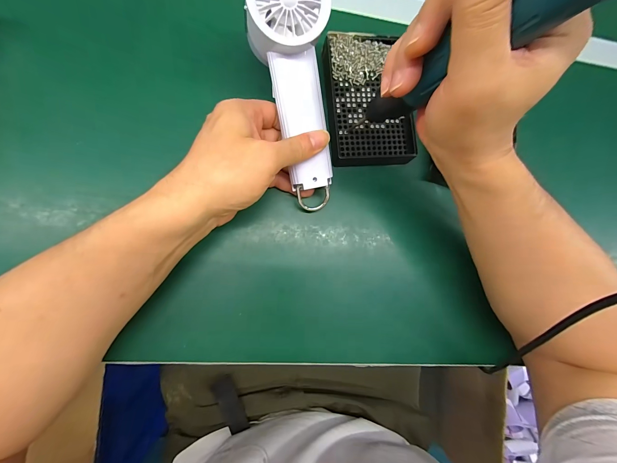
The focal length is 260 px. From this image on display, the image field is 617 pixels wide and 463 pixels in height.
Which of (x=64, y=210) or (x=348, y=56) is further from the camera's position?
(x=348, y=56)

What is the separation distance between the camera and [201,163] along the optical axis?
0.584 ft

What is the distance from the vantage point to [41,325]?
164mm

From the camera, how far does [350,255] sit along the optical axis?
28.0 centimetres

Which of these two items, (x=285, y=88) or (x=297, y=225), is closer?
(x=285, y=88)

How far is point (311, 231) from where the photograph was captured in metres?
0.275

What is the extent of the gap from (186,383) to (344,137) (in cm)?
40.2

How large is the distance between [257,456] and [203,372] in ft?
0.452

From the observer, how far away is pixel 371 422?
0.365 metres

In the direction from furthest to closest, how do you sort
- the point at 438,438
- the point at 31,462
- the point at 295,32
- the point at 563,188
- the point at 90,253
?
the point at 438,438 → the point at 563,188 → the point at 31,462 → the point at 295,32 → the point at 90,253

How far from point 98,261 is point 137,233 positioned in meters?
0.029

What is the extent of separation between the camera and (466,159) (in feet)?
0.573

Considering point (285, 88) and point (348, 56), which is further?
point (348, 56)

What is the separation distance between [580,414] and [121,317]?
36.5cm

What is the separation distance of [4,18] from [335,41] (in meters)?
0.318

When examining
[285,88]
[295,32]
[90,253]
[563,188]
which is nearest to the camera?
[90,253]

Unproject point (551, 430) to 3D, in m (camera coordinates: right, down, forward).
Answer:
(0.196, 0.161, 0.210)

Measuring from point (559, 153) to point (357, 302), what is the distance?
1.167 ft

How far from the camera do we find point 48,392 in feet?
0.595

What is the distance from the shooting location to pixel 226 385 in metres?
0.368

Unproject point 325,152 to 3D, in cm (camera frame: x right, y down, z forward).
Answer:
(1.6, -7.2, 23.8)

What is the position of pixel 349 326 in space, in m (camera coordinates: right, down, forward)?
(0.044, 0.100, 0.276)

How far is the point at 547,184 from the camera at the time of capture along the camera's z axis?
1.229 feet
